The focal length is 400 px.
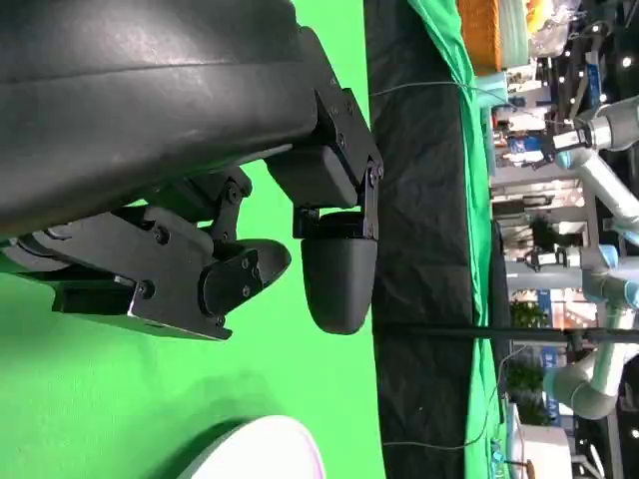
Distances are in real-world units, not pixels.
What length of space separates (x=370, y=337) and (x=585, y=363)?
126.0 cm

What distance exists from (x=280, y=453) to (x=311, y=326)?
110mm

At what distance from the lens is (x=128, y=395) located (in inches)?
7.21

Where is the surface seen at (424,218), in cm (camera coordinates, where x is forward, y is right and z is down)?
(84.4, 21.4, -4.9)

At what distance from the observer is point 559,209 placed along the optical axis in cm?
439.1

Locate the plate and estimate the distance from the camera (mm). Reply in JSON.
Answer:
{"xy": [266, 449], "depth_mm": 258}

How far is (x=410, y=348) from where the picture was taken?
0.830 metres

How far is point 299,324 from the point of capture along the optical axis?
13.04 inches

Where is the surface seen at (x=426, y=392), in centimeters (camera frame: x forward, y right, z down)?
(80.4, 20.9, 31.3)

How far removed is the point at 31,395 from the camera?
147 millimetres

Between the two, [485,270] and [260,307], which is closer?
[260,307]

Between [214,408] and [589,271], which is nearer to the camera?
[214,408]

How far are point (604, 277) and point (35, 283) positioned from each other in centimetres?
149.7

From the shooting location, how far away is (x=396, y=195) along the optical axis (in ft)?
2.873

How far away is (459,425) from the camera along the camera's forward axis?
76.9cm

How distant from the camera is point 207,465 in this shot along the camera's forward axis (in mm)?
191

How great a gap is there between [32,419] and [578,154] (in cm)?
151.1

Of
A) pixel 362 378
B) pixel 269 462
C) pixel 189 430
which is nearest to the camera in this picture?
pixel 189 430
